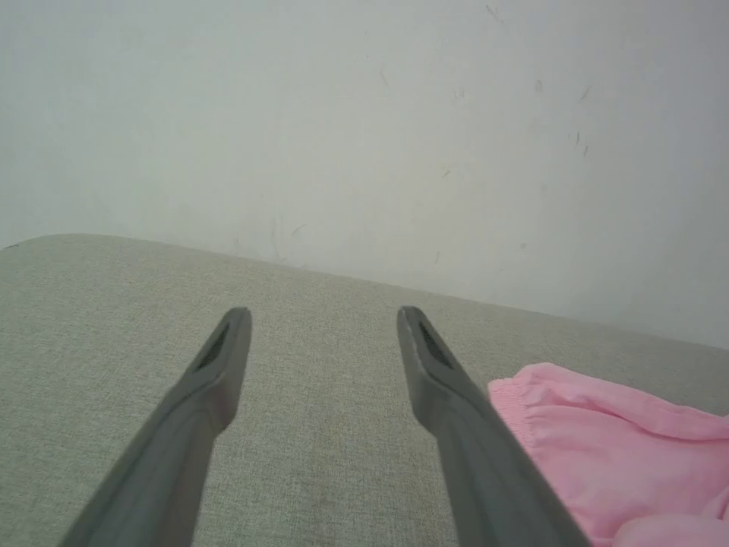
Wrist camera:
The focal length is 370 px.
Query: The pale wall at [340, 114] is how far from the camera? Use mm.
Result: Around 500 mm
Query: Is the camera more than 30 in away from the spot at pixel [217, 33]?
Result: No
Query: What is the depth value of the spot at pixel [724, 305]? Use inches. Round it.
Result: Around 26 in
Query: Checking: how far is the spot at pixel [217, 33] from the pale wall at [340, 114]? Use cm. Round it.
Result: Around 18 cm
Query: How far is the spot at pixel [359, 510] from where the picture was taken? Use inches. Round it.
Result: Around 8 in
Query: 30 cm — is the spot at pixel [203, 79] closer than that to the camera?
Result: No
